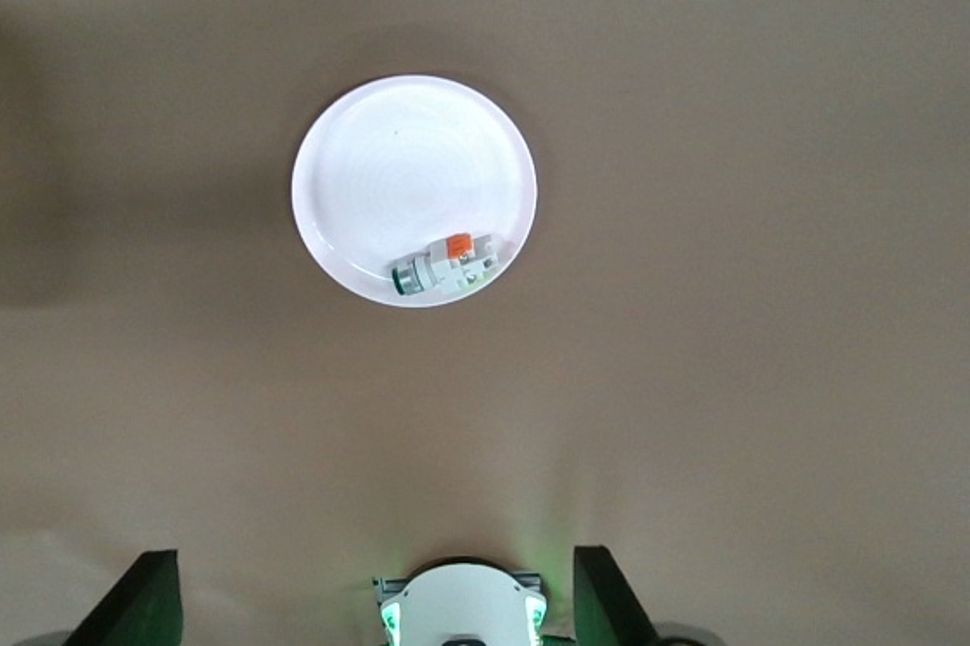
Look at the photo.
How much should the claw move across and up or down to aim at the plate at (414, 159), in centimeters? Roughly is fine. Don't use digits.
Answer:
Right by one centimetre, then up by fourteen centimetres
